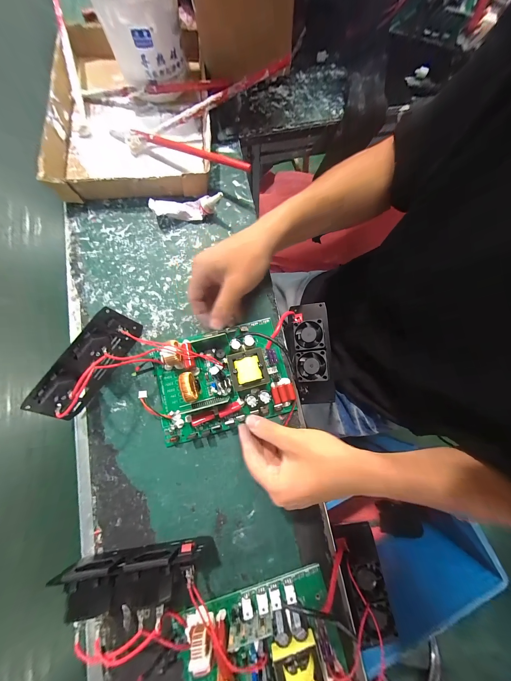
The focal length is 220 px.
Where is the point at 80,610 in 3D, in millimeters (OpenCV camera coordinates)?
(-157, 242, 194)

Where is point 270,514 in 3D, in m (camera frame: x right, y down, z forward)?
(0.018, 0.210, 0.262)

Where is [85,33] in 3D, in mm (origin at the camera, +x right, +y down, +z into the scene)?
(-289, -521, 369)

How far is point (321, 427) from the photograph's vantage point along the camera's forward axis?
0.431 meters

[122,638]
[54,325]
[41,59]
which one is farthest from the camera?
[54,325]

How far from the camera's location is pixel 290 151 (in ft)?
1.319

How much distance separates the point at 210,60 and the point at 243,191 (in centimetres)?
40.7

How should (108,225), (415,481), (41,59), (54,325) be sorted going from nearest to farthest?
(415,481) → (108,225) → (41,59) → (54,325)

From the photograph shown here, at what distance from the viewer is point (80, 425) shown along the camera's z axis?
0.278 metres

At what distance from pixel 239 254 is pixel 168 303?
0.443 feet

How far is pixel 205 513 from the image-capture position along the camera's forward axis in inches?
10.29

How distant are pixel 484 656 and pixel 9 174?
274.7cm

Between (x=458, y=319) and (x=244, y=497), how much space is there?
0.407 meters

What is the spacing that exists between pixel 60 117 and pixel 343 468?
0.629 metres

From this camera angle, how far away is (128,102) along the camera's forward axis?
37.0cm

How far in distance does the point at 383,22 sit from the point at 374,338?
0.485m

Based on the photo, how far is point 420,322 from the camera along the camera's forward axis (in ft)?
1.213

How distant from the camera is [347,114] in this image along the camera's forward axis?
35.0 centimetres

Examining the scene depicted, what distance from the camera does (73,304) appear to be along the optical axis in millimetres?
304

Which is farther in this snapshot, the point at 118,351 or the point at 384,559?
the point at 384,559

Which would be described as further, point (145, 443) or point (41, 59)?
point (41, 59)

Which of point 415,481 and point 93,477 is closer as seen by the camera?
point 415,481

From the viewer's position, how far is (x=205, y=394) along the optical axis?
28.3 cm
